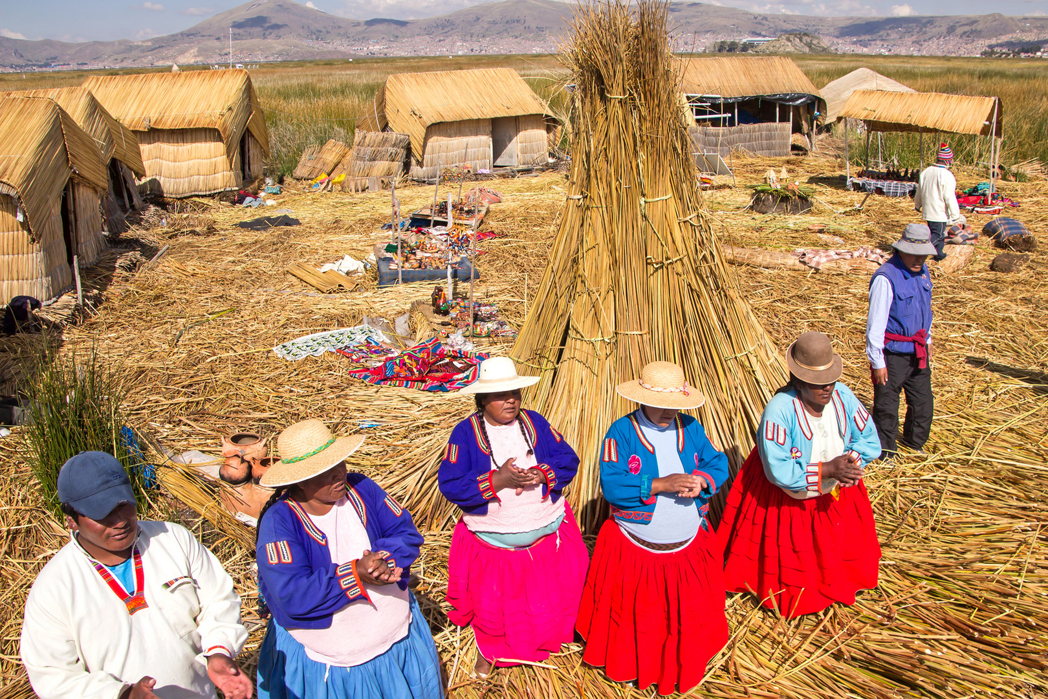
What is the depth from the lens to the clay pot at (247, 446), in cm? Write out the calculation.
Edge pixels: (221, 448), (267, 447)
Physical size across the line of sight: about 26.5 cm
Size in pixels = sqrt((267 - 221)^2 + (448 - 447)^2) = 46 px
Focal length: about 690 px
Distance from the camera = focal length * physical size / size in pixels = 690 * 26.5 / 46 = 397.5 cm
